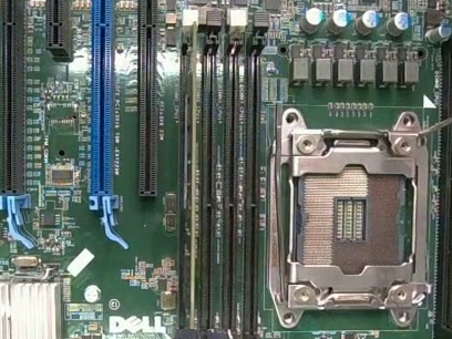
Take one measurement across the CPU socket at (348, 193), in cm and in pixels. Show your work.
Physical size: about 8.2 cm
Edge pixels: (348, 131), (349, 309)
Size in pixels = sqrt((349 - 348)^2 + (309 - 131)^2) = 178 px
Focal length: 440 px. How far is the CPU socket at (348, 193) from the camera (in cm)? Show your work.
Distance = focal length * physical size / size in pixels = 440 * 8.2 / 178 = 20.3 cm
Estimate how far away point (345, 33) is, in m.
0.204
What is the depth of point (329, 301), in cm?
20.3
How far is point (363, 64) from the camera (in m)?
0.198
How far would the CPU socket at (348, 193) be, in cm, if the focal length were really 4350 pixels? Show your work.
Distance = focal length * physical size / size in pixels = 4350 * 8.2 / 178 = 200.4 cm
